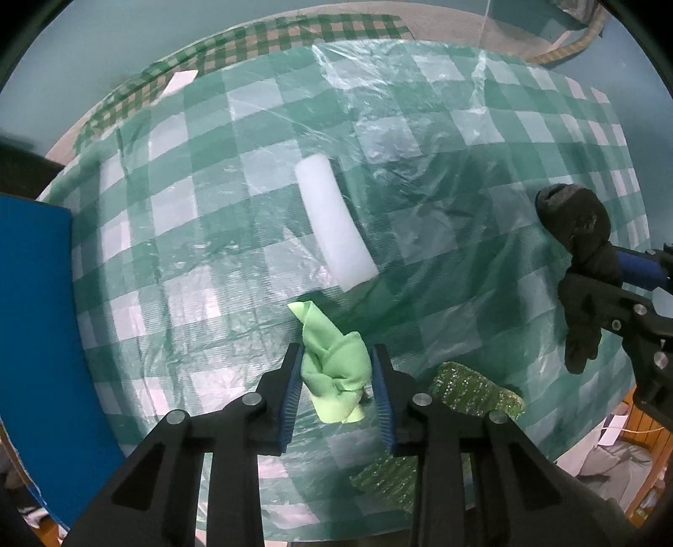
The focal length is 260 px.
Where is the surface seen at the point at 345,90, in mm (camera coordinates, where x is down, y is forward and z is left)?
(-124, 131, -7)

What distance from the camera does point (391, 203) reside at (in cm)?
13.3

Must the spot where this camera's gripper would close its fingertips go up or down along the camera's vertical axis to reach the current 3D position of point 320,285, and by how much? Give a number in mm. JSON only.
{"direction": "up", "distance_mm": 34}

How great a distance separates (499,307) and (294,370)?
12.2 centimetres

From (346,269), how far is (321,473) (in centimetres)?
13.2

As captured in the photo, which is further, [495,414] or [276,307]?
[276,307]

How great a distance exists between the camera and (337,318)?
134 mm

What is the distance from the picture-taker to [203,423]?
0.07 meters

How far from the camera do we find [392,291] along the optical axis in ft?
0.44

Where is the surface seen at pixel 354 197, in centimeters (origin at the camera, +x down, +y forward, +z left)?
(-4.6, 13.3, -1.1)

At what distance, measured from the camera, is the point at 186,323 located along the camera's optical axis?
0.442 feet

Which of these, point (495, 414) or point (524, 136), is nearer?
point (495, 414)

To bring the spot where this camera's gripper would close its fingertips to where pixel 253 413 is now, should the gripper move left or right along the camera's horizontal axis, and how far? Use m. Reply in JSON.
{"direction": "left", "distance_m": 0.025}

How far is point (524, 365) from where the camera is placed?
13.3 centimetres

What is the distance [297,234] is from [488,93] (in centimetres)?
18.1

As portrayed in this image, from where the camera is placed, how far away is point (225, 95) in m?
0.13

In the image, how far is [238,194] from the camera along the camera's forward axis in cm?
13.3

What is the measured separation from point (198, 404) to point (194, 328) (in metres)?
0.05

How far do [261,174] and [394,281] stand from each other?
9.5 centimetres

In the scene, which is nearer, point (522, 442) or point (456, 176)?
point (522, 442)

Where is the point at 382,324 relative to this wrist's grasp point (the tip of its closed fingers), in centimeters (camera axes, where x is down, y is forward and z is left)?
(-1.3, 0.3, -2.6)

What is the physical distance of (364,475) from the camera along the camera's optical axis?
0.427 feet

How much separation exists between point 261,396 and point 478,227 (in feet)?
0.46

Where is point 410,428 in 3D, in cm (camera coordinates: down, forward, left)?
(4.4, 6.7, -2.3)

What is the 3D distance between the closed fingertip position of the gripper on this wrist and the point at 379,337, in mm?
25
